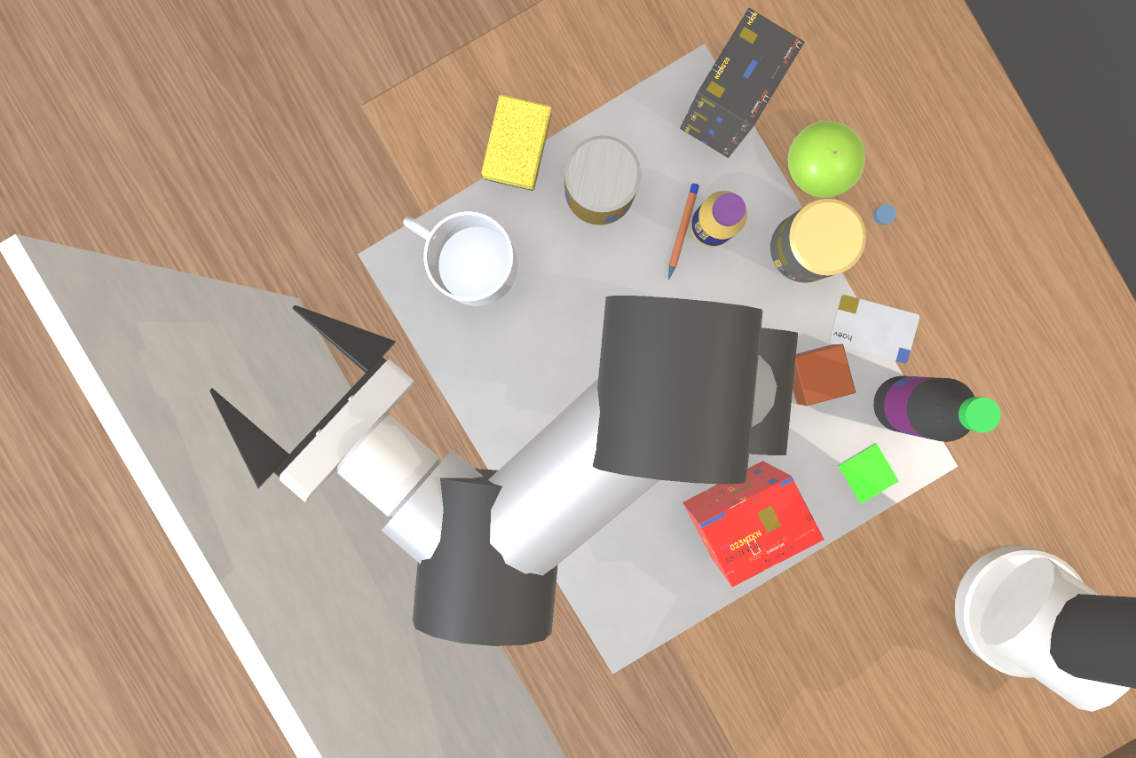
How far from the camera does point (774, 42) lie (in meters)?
1.01

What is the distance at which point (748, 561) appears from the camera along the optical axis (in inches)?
40.42

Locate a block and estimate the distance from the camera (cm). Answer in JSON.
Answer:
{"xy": [822, 375], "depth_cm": 112.4}

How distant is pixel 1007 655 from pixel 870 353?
32.9cm

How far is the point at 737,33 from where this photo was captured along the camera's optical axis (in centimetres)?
101.1

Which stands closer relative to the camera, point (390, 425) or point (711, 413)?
point (711, 413)

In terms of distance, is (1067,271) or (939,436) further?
(1067,271)

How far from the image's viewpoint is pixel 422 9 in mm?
2077

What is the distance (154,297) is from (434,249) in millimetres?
390

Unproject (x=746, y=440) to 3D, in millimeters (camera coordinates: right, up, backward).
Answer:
(113, -39, -696)

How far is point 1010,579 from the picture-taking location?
3.626 feet

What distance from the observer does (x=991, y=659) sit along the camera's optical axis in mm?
1146

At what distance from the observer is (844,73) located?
117.0 cm

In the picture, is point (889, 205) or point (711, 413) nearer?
point (711, 413)

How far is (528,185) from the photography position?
44.89 inches

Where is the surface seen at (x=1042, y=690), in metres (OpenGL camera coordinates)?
(0.507, -0.334, -1.182)

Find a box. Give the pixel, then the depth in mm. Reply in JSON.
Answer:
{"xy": [753, 522], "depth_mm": 1026}

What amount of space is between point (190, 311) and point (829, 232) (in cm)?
80.1

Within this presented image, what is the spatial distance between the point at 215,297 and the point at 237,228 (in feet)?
1.93
